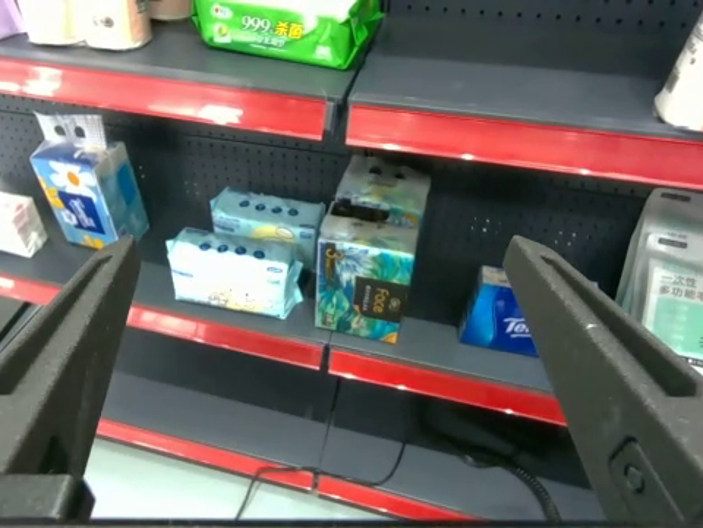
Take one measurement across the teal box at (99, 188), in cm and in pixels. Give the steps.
Real size ≈ 14.9 cm
Edges: (51, 204), (133, 178)
Apparent size = √((133 − 51)² + (204 − 178)²) = 86 px
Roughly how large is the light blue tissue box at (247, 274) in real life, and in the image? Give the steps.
Real size ≈ 20.1 cm
Edges: (168, 262), (297, 283)
Apparent size = √((297 − 168)² + (283 − 262)²) = 131 px
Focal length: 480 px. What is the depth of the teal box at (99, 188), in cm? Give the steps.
Distance from the camera = focal length × real size ÷ apparent size = 480 × 14.9 ÷ 86 = 83.2 cm
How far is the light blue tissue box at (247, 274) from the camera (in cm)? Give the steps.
Distance from the camera = focal length × real size ÷ apparent size = 480 × 20.1 ÷ 131 = 73.6 cm
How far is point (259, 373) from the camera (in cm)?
110.5
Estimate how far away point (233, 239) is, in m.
0.774
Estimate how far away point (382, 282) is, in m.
0.657
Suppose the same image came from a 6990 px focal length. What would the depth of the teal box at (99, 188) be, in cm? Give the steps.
Distance from the camera = focal length × real size ÷ apparent size = 6990 × 14.9 ÷ 86 = 1211.1 cm
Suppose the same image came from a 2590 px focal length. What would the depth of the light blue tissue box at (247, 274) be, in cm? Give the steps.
Distance from the camera = focal length × real size ÷ apparent size = 2590 × 20.1 ÷ 131 = 397.4 cm
